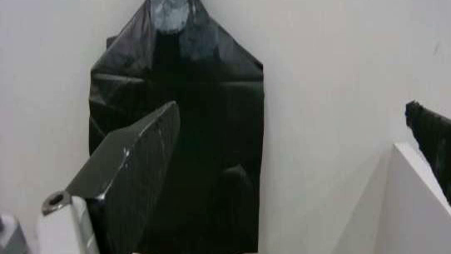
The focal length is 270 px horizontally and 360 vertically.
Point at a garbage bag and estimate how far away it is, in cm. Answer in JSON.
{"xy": [172, 54], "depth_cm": 40.1}
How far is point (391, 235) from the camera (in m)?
0.448
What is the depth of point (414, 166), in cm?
40.8
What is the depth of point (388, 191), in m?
0.465
